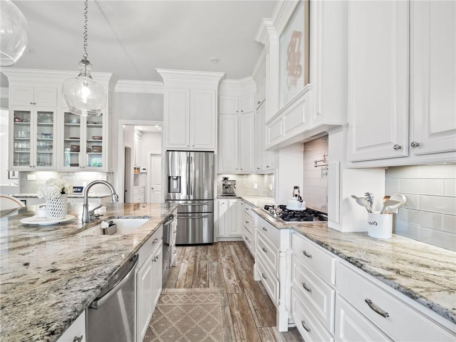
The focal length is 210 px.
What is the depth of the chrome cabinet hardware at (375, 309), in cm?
94.2
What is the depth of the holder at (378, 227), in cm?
152.5
